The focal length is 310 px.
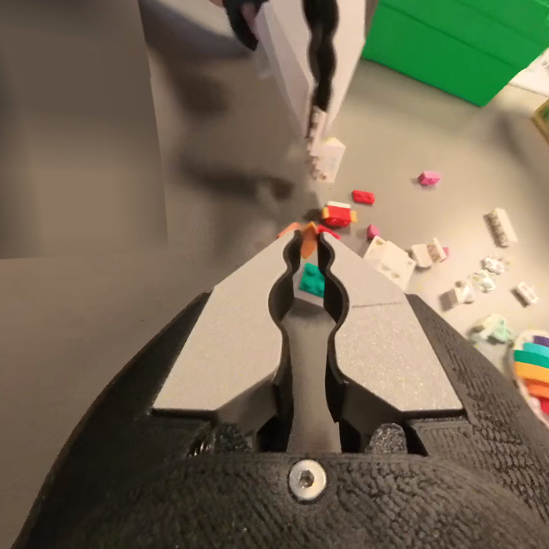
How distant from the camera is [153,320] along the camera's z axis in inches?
6.07

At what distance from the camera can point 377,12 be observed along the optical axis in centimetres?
27.6

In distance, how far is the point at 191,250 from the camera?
175 millimetres

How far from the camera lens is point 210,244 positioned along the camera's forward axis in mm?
178

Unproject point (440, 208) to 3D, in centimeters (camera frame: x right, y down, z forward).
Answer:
(13.6, -5.4, 23.9)

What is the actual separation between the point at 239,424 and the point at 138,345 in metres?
0.09

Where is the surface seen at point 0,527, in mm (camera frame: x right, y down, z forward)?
(-87, 81, 116)

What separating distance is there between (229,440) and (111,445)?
2.2cm

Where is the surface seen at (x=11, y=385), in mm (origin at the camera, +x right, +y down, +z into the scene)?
(-98, 42, 133)

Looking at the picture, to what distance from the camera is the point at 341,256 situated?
11.1 cm

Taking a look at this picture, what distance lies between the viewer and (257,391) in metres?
0.07

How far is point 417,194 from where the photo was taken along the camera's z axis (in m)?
0.24

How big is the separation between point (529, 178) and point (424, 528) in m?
0.38

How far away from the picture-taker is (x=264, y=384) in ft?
0.23

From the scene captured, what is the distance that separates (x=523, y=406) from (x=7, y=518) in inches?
6.20

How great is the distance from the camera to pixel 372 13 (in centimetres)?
17.4
